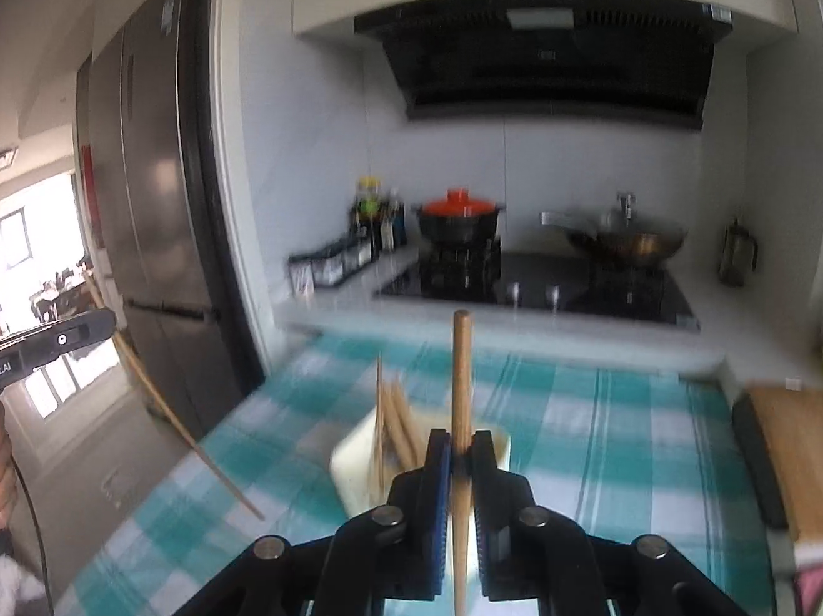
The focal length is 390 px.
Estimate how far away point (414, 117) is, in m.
1.035
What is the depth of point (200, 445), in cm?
53.6
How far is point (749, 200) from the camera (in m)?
0.839
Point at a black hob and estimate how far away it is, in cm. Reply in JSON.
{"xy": [588, 288], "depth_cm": 89.1}
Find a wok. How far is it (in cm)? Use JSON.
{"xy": [619, 237], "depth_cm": 74.1}
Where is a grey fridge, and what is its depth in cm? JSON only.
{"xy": [154, 186], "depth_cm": 78.1}
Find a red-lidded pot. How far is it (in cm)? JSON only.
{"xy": [459, 220], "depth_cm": 90.0}
